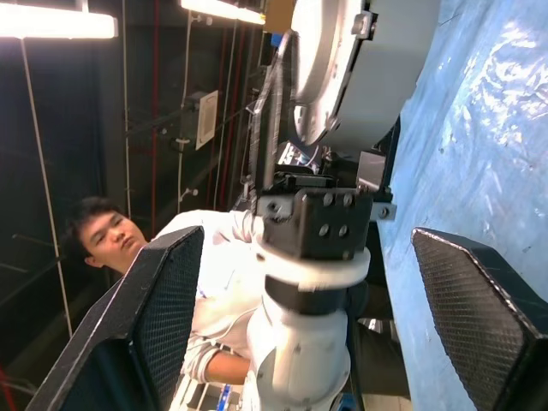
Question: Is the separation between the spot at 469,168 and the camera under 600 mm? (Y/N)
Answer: Y

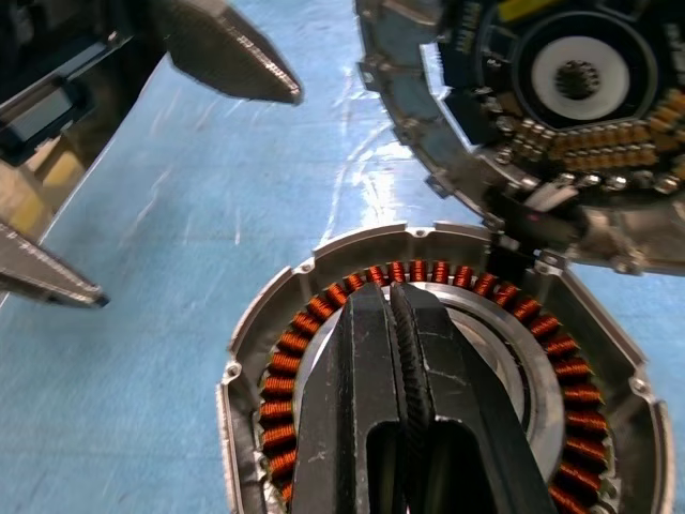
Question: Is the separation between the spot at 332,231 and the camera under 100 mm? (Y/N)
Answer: N

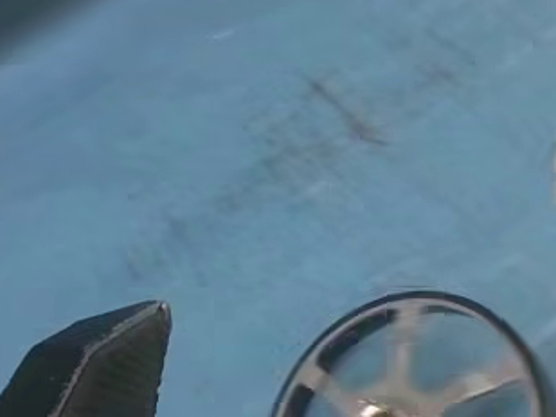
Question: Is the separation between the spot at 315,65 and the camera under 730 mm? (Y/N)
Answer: Y

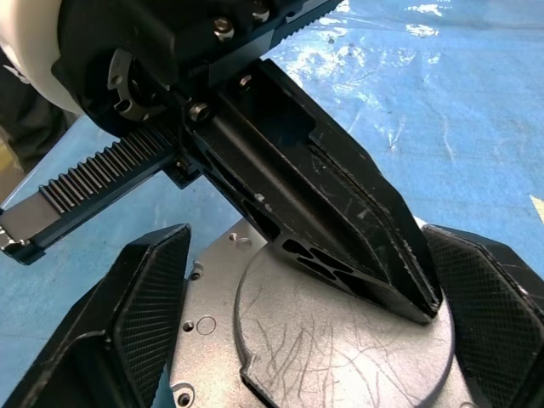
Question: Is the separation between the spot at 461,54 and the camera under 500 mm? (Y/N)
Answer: Y

